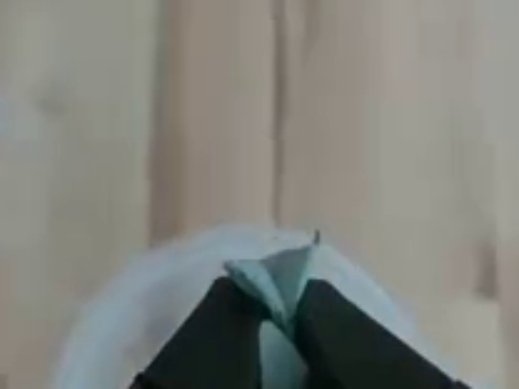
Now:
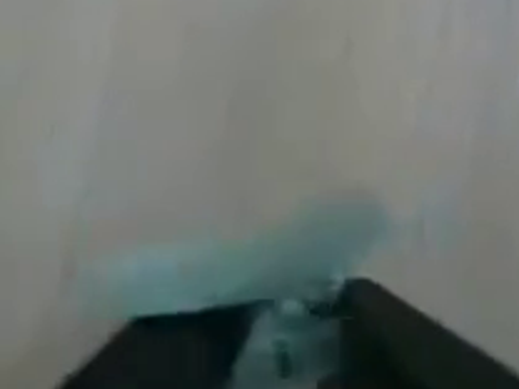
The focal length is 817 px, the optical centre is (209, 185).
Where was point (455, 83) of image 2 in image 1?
out of view
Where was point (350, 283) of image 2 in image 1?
on the gripper
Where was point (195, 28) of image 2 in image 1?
out of view
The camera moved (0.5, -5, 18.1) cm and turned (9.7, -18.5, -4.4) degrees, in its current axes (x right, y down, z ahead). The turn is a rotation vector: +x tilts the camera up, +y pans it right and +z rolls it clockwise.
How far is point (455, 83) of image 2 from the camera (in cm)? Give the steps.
In image 1: out of view, so can't triangulate
Depth ≈ 11.4 cm
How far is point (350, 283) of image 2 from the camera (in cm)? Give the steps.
In image 1: it moves with the camera, so can't triangulate
Depth ≈ 10.6 cm
